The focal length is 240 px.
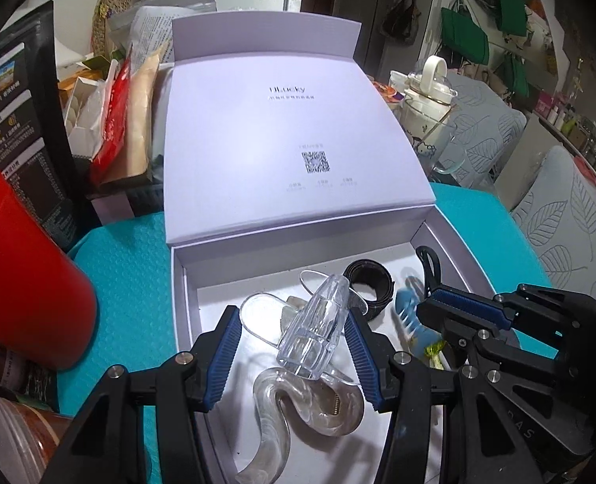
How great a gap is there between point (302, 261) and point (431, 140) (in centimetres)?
25.1

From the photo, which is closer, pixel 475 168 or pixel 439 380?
pixel 439 380

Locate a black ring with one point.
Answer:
[373, 283]

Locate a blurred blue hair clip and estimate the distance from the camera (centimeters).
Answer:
(408, 313), 15.6 centimeters

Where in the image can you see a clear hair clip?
(317, 328)

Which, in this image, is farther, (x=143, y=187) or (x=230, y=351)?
(x=143, y=187)

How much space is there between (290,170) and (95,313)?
0.640ft

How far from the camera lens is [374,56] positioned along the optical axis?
1.938m

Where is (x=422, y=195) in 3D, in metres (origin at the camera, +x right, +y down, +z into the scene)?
(0.111, -0.042, 0.193)

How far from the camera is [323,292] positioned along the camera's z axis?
11.9 centimetres

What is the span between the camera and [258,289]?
18.5cm

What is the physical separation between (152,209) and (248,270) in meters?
0.123

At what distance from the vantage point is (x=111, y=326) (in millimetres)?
145

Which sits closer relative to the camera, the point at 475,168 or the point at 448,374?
the point at 448,374

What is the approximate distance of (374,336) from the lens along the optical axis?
0.298ft

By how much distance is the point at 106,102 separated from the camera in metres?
0.145

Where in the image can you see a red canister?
[19, 281]

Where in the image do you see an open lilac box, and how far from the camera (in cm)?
(185,297), 13.9 cm

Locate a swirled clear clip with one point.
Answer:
(307,411)

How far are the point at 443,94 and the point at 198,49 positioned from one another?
369 millimetres

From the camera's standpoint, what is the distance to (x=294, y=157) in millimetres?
172

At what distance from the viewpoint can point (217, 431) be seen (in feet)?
0.338

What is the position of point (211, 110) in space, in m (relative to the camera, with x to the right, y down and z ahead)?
(-0.071, -0.110, 0.172)
